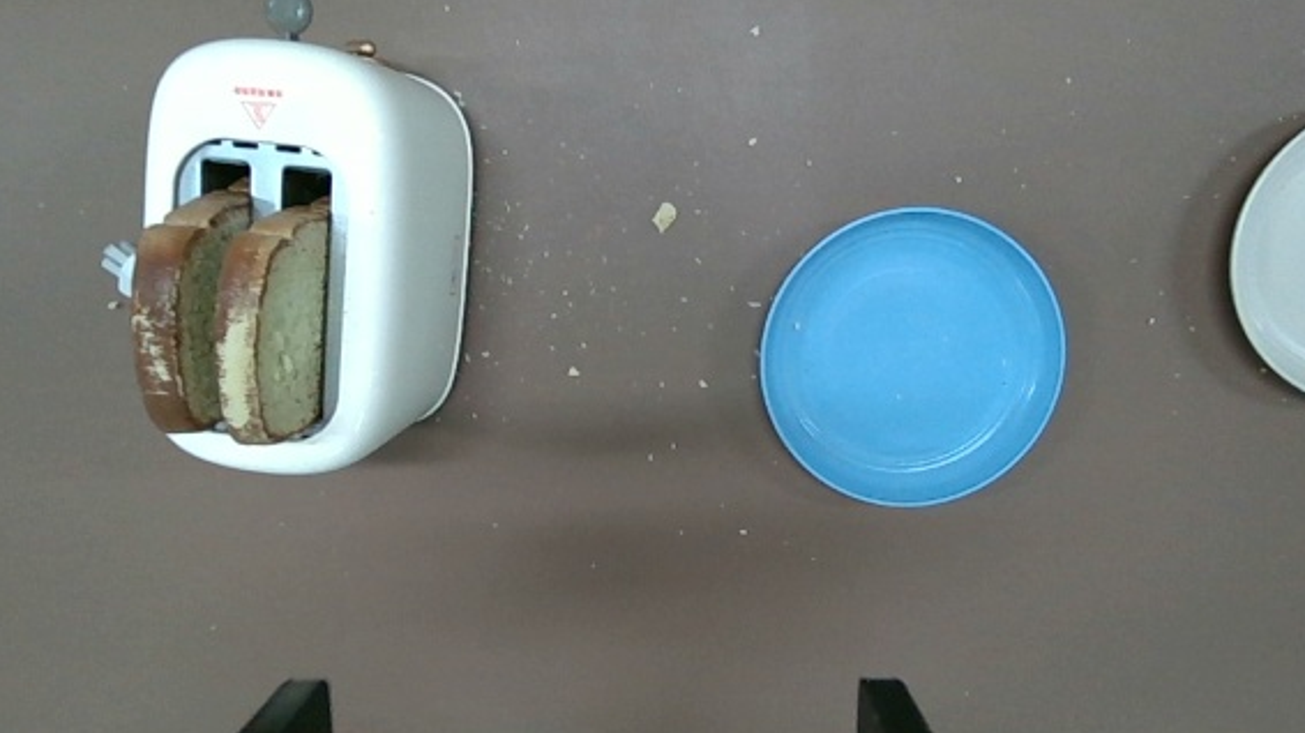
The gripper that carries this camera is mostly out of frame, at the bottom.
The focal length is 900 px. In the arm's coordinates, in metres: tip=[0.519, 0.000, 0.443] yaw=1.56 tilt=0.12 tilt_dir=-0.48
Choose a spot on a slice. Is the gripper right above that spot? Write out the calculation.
Slice: pixel (273, 275)
Spot straight below the gripper: (674, 321)
Offset right in the image ≈ -0.168 m
Offset up in the image ≈ 0.056 m
Image right, in the arm's axes = (cos(yaw), sin(yaw)) = (cos(1.56), sin(1.56)) = (0.011, 1.000)
Image up, in the arm's axes = (-sin(yaw), cos(yaw)) = (-1.000, 0.011)
Move = offset right × image right + offset up × image up = -0.168 × (0.011, 1.000) + 0.056 × (-1.000, 0.011) = (-0.058, -0.167) m
Goal = tip + move = (0.519, 0.000) + (-0.058, -0.167) = (0.461, -0.167) m
Distance to move = √((-0.058)² + (-0.167)²) = 0.177 m
Lined up (within 0.02 m)? 0.177 ≥ 0.02, so no
